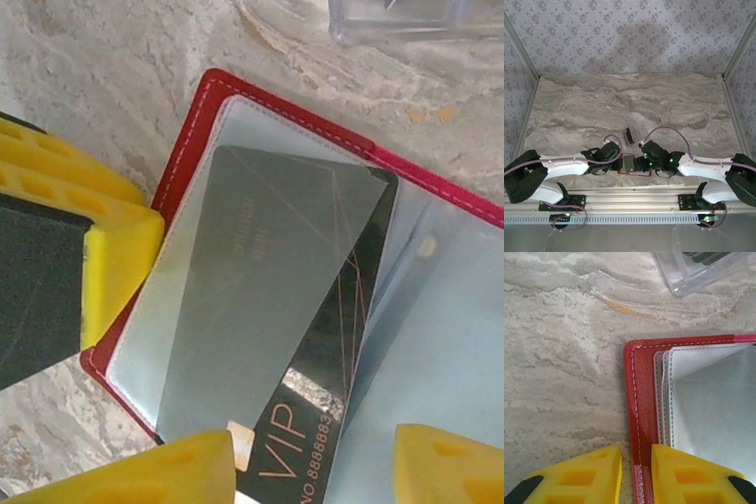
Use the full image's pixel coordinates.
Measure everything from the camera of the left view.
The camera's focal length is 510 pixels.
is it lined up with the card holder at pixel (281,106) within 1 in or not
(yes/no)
no
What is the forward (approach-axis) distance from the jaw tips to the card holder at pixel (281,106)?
8.1 cm along the approach axis.
